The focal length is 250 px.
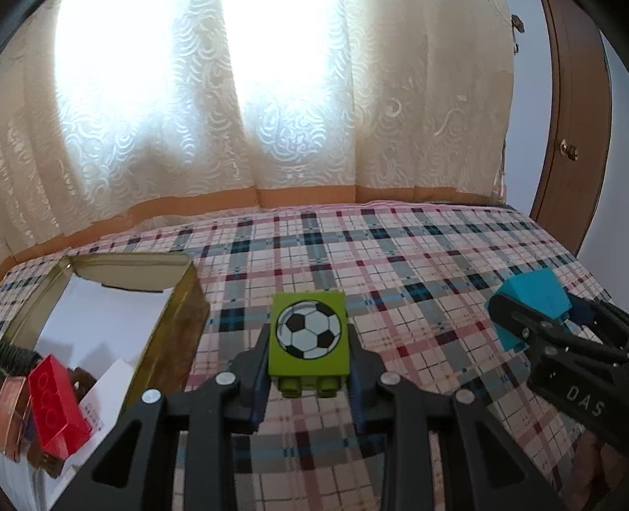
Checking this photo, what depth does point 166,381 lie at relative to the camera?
0.116 m

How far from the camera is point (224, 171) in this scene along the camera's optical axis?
30.8 centimetres

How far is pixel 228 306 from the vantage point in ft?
0.669

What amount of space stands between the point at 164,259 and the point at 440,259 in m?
0.282

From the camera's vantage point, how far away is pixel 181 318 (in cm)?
14.6

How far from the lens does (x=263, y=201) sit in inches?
13.95

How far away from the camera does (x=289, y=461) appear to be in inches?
4.10

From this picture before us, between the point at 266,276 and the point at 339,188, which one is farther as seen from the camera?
the point at 339,188

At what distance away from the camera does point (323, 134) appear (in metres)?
0.299

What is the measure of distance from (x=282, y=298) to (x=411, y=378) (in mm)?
112

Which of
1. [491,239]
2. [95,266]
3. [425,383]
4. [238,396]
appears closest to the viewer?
[238,396]

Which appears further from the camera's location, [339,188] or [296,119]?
[339,188]

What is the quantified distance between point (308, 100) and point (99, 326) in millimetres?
333

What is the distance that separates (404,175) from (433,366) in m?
0.299

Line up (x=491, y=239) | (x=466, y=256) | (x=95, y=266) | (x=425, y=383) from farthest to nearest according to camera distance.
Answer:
1. (x=491, y=239)
2. (x=466, y=256)
3. (x=95, y=266)
4. (x=425, y=383)

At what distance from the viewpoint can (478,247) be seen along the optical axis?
11.28 inches

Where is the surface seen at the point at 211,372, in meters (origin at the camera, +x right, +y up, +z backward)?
(-0.072, -0.081, -0.150)

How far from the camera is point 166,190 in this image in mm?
314

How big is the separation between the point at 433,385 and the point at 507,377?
7.1 cm

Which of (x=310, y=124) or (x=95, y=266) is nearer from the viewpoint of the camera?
(x=95, y=266)

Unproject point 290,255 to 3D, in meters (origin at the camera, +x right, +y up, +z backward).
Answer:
(-0.026, 0.000, -0.266)

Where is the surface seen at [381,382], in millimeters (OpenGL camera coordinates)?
(22, -41, -72)
